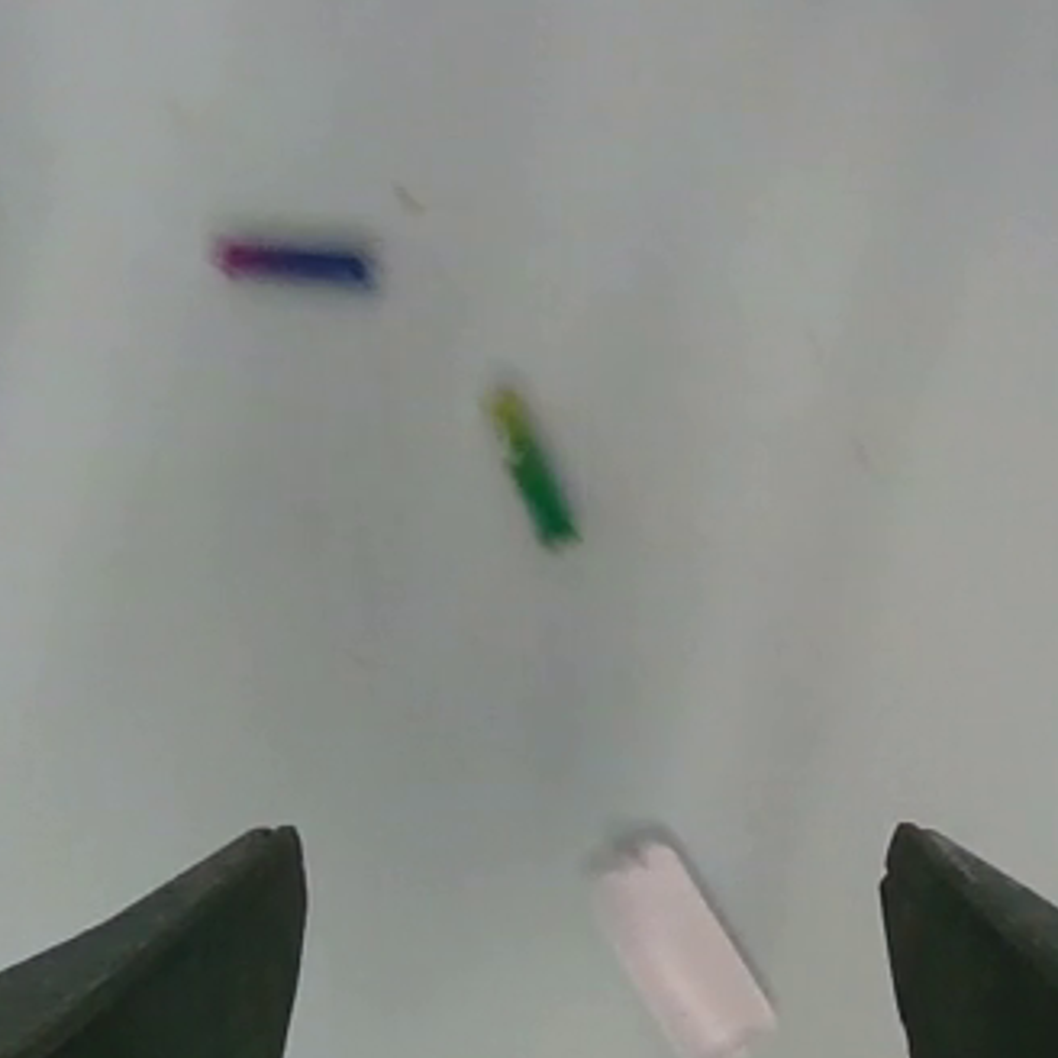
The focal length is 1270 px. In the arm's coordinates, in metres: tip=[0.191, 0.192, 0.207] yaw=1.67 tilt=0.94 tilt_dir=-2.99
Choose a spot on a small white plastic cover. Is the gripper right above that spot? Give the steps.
Small white plastic cover: pixel (685, 962)
Going straight down, the gripper lands at: (658, 814)
Gap right in the image ~ 0.007 m
Gap up in the image ~ -0.040 m
Image right, in the arm's axes = (cos(yaw), sin(yaw)) = (cos(1.67), sin(1.67)) = (-0.099, 0.995)
Image up, in the arm's axes = (-sin(yaw), cos(yaw)) = (-0.995, -0.099)
Move = gap right * image right + gap up * image up = 0.007 * (-0.099, 0.995) + (-0.040) * (-0.995, -0.099) = (0.039, 0.011) m
Target = tip + move = (0.191, 0.192) + (0.039, 0.011) = (0.230, 0.203) m
Length of the move = sqrt(0.039**2 + 0.011**2) = 0.041 m
Lined up (within 0.02 m)? 0.041 >= 0.02, so no
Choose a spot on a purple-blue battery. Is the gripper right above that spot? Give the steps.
Purple-blue battery: pixel (246, 256)
Going straight down, the gripper lands at: (658, 814)
Gap right in the image ~ -0.110 m
Gap up in the image ~ 0.153 m
Image right, in the arm's axes = (cos(yaw), sin(yaw)) = (cos(1.67), sin(1.67)) = (-0.099, 0.995)
Image up, in the arm's axes = (-sin(yaw), cos(yaw)) = (-0.995, -0.099)
Move = gap right * image right + gap up * image up = -0.110 * (-0.099, 0.995) + 0.153 * (-0.995, -0.099) = (-0.141, -0.125) m
Target = tip + move = (0.191, 0.192) + (-0.141, -0.125) = (0.050, 0.067) m
Length of the move = sqrt((-0.141)**2 + (-0.125)**2) = 0.188 m
Lined up (within 0.02 m)? 0.188 >= 0.02, so no
